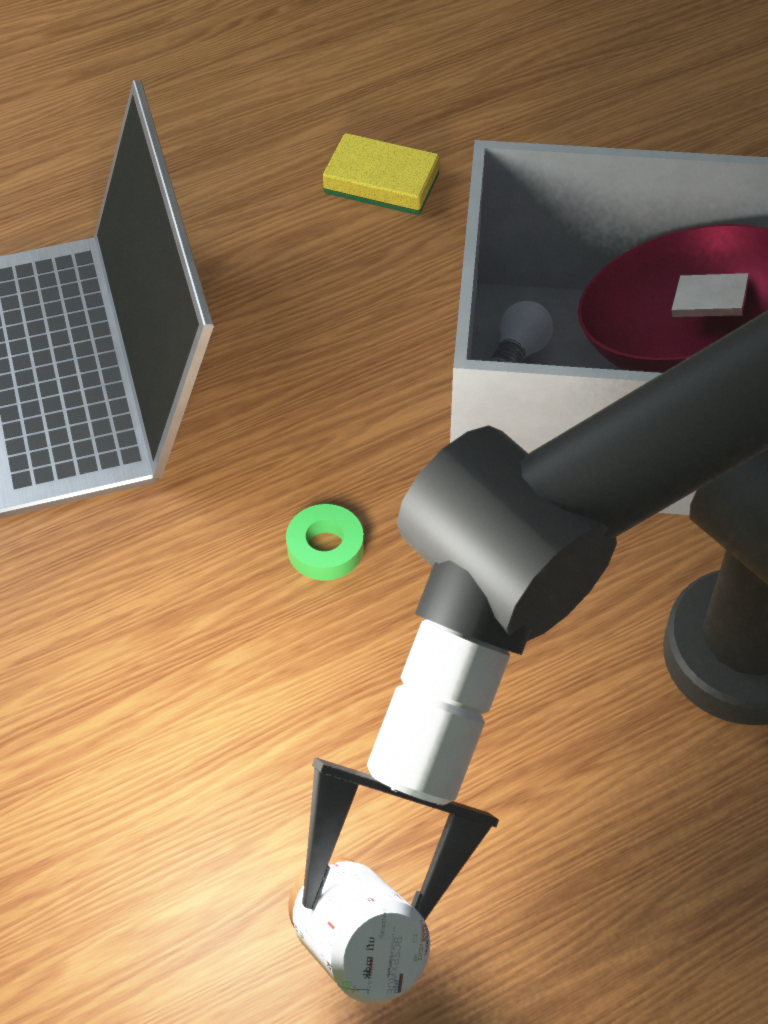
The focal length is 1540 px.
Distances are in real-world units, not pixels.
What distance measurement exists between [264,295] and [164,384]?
0.694 ft

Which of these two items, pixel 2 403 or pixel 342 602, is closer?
pixel 342 602

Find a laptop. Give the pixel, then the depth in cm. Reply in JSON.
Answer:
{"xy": [101, 339], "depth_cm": 141.7}

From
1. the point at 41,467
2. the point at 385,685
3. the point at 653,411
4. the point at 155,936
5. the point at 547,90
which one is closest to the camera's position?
the point at 653,411

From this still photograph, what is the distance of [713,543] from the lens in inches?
51.06

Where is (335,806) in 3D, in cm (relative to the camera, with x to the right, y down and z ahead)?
(-3.1, 18.7, 97.8)

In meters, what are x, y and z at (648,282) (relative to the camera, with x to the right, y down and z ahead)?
(0.237, -0.205, 1.381)

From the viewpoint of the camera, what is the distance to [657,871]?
113.0 cm

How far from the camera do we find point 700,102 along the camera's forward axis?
1.618 m

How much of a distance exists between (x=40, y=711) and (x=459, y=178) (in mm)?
693

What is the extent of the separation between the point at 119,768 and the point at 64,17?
92.4 cm

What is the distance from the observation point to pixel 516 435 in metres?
1.248

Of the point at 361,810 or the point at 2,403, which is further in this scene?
the point at 2,403

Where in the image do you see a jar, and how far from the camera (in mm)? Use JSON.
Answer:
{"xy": [362, 933], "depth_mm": 945}

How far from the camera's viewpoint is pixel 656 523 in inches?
51.54

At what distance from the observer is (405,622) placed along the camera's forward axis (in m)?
1.255

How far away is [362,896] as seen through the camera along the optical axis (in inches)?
37.89

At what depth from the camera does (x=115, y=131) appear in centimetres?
160.0

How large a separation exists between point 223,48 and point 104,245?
344 mm
